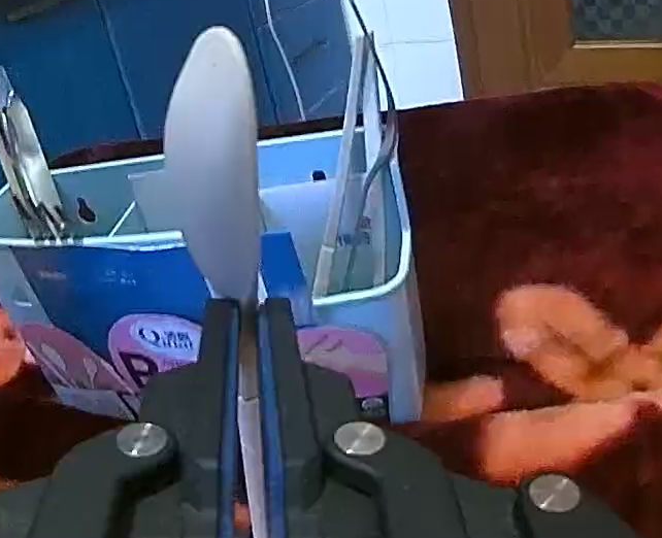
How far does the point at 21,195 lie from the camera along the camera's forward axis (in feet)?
0.932

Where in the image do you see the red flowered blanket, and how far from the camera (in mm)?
(601,245), 322 mm

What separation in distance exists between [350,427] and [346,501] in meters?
0.012

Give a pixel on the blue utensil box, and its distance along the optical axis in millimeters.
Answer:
[343, 276], 278 millimeters

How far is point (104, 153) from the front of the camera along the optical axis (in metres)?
0.586

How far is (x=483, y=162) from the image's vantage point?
1.389 feet

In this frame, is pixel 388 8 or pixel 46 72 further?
pixel 388 8

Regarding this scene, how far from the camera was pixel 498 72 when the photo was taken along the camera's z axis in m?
1.428

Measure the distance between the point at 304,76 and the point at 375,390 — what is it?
125.7 centimetres

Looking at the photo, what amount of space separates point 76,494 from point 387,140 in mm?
192

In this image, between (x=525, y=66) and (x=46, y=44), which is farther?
(x=525, y=66)

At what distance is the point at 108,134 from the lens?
94.3 centimetres

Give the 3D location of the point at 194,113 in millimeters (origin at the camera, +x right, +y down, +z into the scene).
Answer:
(-23, -26, 103)

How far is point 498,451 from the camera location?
0.773 feet

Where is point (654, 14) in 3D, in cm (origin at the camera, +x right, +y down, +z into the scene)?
(73.6, -51.7, 119.0)

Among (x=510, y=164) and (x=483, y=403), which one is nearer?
(x=483, y=403)

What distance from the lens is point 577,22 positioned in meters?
1.279

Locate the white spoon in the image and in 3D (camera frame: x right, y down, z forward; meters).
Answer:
[211,163], at (-0.020, -0.018, 0.105)

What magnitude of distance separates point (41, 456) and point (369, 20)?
147.0 cm

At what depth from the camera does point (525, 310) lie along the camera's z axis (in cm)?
30.1
